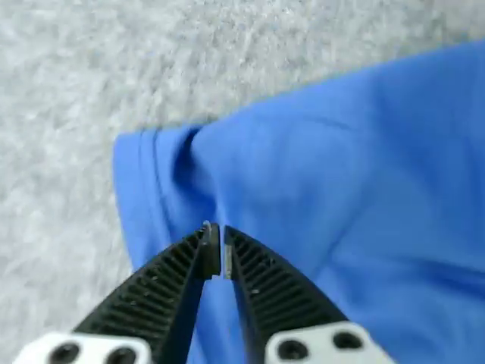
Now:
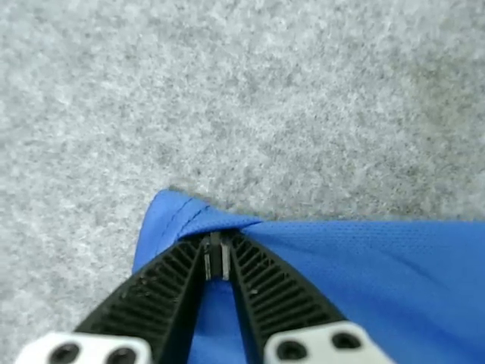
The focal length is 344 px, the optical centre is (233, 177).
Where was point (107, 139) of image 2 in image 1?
[47, 57]
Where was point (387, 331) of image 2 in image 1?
[293, 161]
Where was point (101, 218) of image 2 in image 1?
[58, 121]
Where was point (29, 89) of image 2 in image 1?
out of view
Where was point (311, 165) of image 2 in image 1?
[210, 44]
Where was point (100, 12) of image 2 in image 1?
out of view
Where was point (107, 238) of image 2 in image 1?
[66, 136]
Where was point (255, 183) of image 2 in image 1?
[169, 68]
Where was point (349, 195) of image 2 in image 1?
[246, 62]
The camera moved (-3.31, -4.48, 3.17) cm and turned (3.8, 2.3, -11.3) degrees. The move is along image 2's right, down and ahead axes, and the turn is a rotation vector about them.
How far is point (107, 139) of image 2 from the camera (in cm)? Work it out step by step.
Match in image 1: (47, 57)
Lens distortion: small
Without the rotation = (47, 57) rotated by (-3.8, -2.3, 11.3) degrees = (59, 45)
Shift in y = 45 - 139 = -94 px
Pixels from centre = 45 - 177 = -132 px
Depth = (focal length · move down - pixels from centre · move ahead) / shift = (344 · (-4.48) - (-132) · 3.17) / (-94) = (-1541.12 - (-418.44)) / (-94) = -1122.68 / (-94) = 11.9 cm
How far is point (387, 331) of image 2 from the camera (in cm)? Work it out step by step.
Match in image 1: (293, 161)
Lens distortion: small
Without the rotation = (293, 161) rotated by (-3.8, -2.3, 11.3) degrees = (279, 194)
Shift in y = 194 - 331 = -137 px
Pixels from centre = 194 - 177 = 17 px
Depth = (focal length · move down - pixels from centre · move ahead) / shift = (344 · (-4.48) - 17 · 3.17) / (-137) = (-1541.12 - 53.89) / (-137) = -1595.01 / (-137) = 11.6 cm
